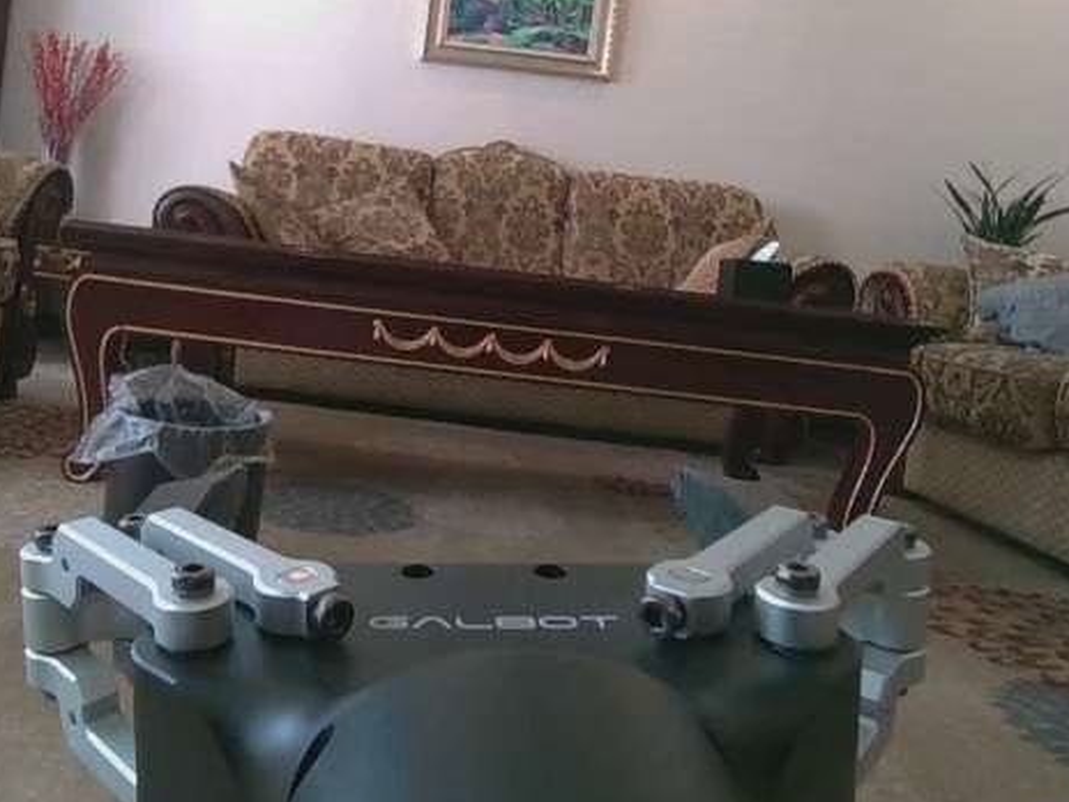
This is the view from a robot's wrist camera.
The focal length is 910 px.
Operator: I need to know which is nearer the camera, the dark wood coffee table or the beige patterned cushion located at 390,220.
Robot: The dark wood coffee table
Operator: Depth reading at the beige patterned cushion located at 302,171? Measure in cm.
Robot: ~354.2 cm
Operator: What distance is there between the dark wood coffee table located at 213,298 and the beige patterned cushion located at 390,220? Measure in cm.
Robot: ~162.6 cm
